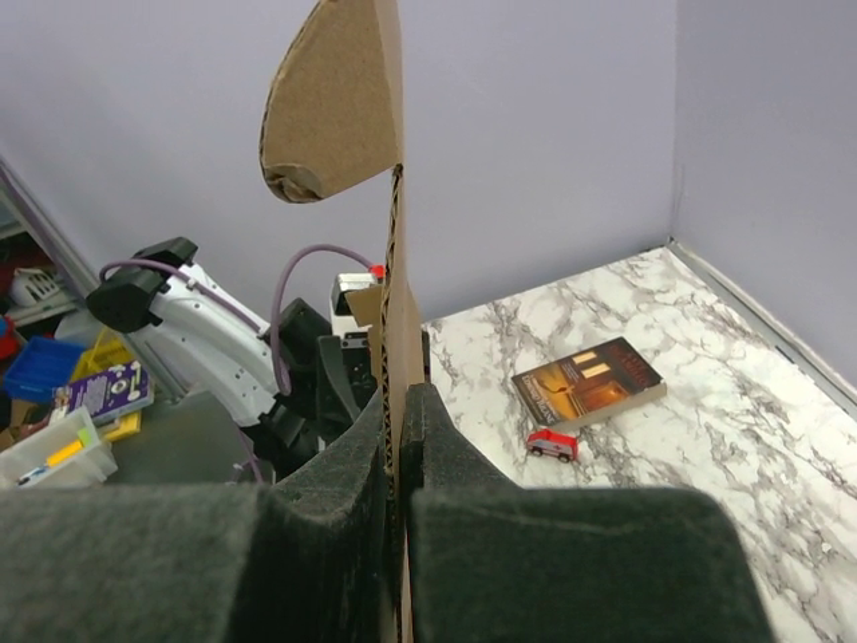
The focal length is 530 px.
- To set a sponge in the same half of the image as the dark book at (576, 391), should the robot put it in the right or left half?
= right
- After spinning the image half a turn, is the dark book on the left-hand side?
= yes
